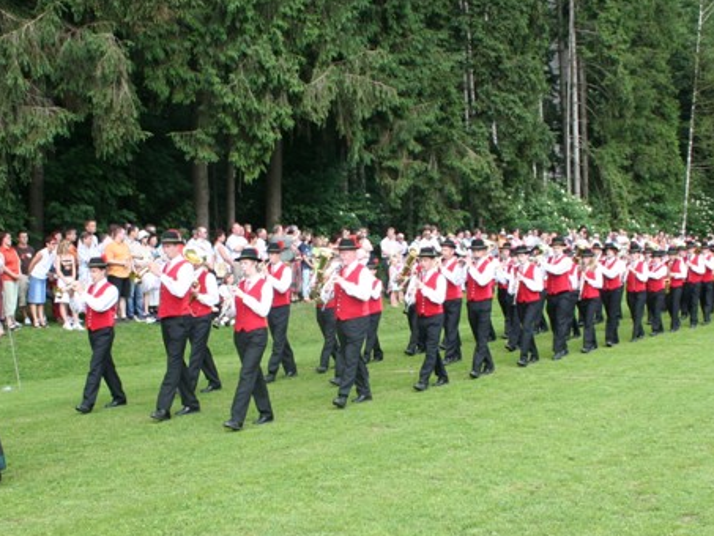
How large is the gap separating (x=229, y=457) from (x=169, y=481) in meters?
0.97

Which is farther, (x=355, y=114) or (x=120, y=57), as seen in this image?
(x=355, y=114)

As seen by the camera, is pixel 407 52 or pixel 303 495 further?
pixel 407 52

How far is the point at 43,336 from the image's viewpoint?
1780 centimetres

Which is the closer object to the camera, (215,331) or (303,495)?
(303,495)

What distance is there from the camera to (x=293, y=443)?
939cm

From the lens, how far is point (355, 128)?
25917 mm

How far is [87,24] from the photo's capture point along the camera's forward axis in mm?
20584

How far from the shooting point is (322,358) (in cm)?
1496

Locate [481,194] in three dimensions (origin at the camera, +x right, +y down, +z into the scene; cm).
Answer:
(398, -234, 3092)

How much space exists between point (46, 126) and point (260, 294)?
33.8ft

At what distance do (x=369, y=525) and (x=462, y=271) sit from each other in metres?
8.22

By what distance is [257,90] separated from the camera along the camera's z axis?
23379 millimetres

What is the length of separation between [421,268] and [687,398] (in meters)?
3.97

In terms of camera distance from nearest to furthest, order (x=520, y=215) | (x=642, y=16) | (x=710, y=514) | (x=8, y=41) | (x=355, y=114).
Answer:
(x=710, y=514), (x=8, y=41), (x=355, y=114), (x=520, y=215), (x=642, y=16)

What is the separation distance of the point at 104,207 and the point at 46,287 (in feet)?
18.3

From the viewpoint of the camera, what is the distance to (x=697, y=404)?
432 inches

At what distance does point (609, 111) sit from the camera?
133 ft

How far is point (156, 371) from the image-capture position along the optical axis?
15.9m

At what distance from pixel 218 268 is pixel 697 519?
1057cm

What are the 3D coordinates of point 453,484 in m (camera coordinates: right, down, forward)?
(0.76, 1.72, 7.55)

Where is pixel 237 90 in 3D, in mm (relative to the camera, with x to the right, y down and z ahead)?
(-2857, -4208, 22795)

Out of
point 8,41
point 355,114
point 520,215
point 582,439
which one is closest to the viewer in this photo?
point 582,439
